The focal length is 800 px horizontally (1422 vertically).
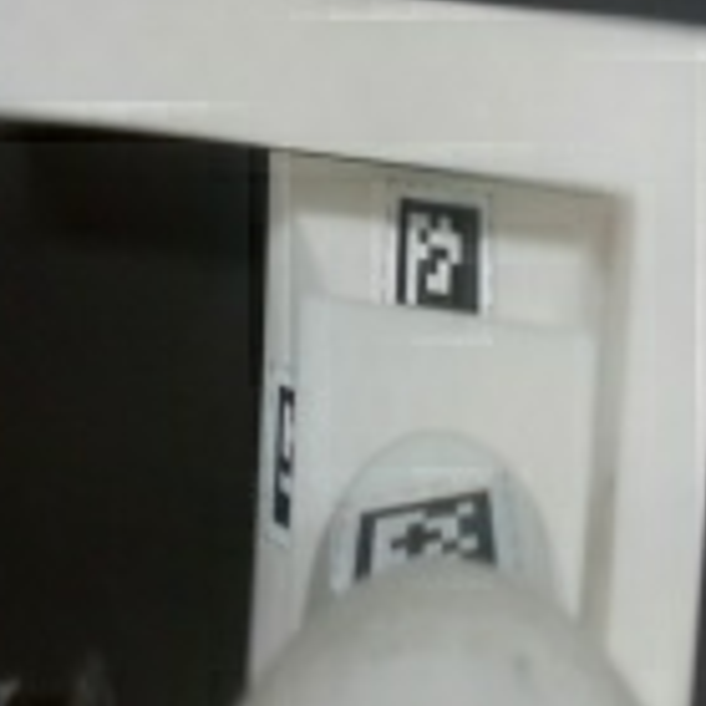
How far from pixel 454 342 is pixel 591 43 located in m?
0.06

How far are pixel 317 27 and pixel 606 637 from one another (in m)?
0.10

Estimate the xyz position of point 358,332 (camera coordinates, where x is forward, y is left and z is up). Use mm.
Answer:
(147, -1, 2)

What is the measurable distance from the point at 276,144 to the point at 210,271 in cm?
3.8

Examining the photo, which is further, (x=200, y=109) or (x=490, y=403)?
(x=200, y=109)

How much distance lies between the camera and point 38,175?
8.47 inches

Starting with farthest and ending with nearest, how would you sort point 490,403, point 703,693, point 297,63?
1. point 703,693
2. point 297,63
3. point 490,403

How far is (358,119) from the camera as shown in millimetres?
182

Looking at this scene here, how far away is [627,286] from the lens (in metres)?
0.18

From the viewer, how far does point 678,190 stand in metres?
0.18

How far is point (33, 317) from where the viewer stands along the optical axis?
217 millimetres

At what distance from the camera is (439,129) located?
0.593 feet

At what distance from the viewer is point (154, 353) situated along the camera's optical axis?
215 millimetres

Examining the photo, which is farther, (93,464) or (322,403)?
(93,464)

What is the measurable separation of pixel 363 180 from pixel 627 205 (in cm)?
6.4

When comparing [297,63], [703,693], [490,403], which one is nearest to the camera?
[490,403]

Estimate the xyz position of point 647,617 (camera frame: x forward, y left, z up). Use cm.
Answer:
(18.3, -6.9, -3.5)

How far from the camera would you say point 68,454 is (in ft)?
0.72

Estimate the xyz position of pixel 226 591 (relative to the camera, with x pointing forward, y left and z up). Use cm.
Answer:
(21.7, 3.4, -3.6)

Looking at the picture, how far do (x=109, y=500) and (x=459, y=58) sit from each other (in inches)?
4.44

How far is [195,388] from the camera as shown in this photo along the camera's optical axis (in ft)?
0.70

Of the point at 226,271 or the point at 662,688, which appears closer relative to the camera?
the point at 662,688

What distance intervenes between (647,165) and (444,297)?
2.00 inches
